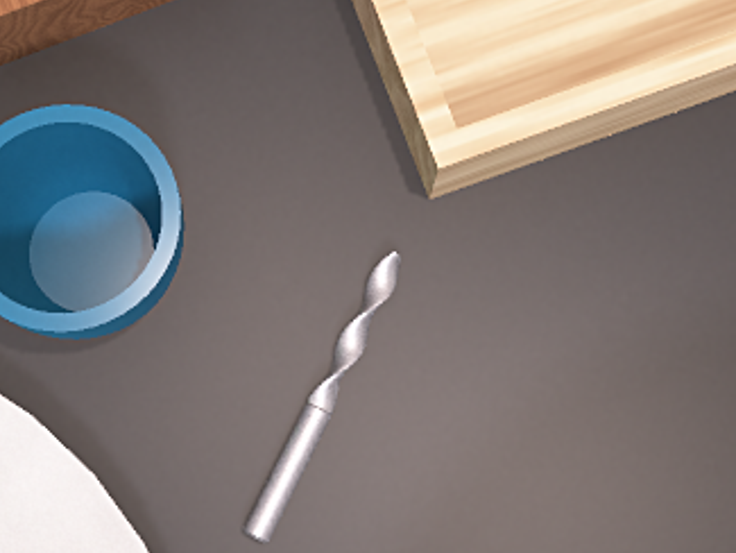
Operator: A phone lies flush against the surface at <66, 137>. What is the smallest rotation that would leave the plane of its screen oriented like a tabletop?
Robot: About 87 deg.
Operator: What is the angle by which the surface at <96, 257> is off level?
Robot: About 0 deg.
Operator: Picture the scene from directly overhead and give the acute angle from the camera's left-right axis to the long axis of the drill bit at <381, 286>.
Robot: About 64 deg.
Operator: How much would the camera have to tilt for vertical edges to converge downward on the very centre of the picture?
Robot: About 11 deg.
